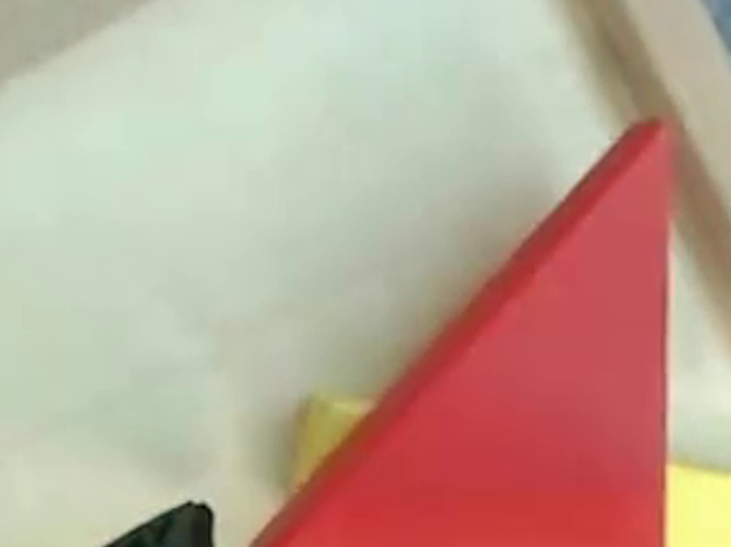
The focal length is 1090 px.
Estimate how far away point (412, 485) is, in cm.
11.9
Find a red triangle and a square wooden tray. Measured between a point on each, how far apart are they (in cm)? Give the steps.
Red triangle: pixel (475, 540), depth: about 12.1 cm
Square wooden tray: pixel (13, 279), depth: about 12.7 cm
Difference in the image plane: about 6.0 cm
Depth difference = 12.7 - 12.1 = 0.6 cm
Distance = sqrt(difference in the image plane^2 + depth difference^2) = sqrt(6.0^2 + 0.6^2) = 6.0 cm
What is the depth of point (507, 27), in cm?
13.7
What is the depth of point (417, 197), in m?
0.136
